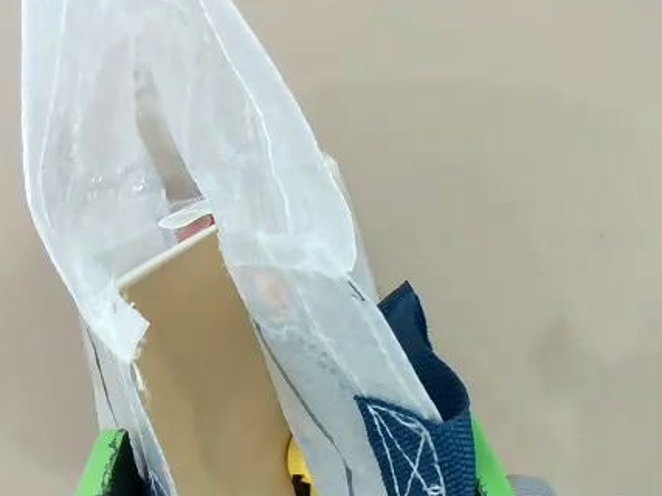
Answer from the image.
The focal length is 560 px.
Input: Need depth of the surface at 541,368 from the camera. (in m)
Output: About 0.396 m.
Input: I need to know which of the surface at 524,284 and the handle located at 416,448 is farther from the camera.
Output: The surface at 524,284, I'd say.
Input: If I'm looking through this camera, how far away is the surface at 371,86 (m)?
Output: Estimated at 0.350 m.
